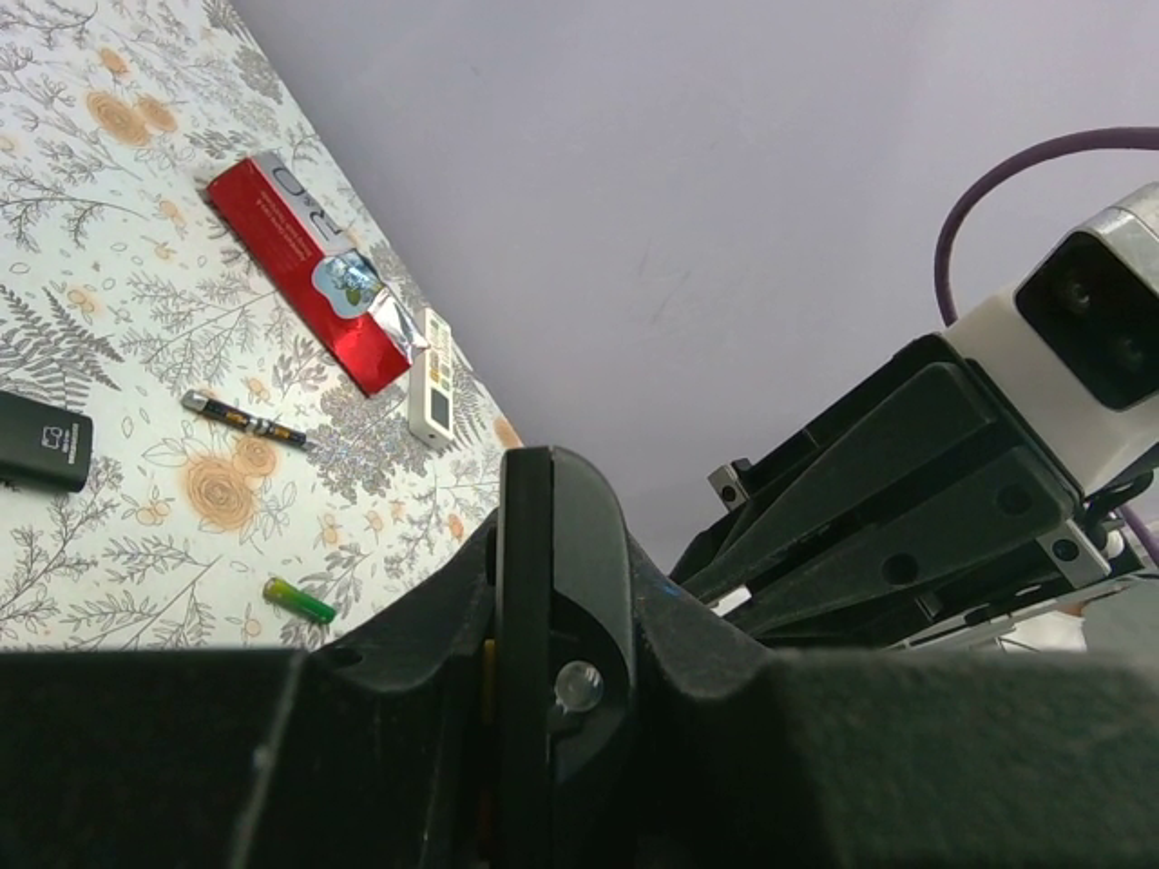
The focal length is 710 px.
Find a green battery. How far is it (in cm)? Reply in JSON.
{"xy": [279, 592], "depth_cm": 38.5}
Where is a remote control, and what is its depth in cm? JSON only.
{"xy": [431, 375], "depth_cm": 60.9}
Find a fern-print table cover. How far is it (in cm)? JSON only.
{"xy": [134, 303], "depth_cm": 39.8}
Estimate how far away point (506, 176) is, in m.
0.708
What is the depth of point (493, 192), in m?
0.716
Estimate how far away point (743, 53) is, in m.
0.631
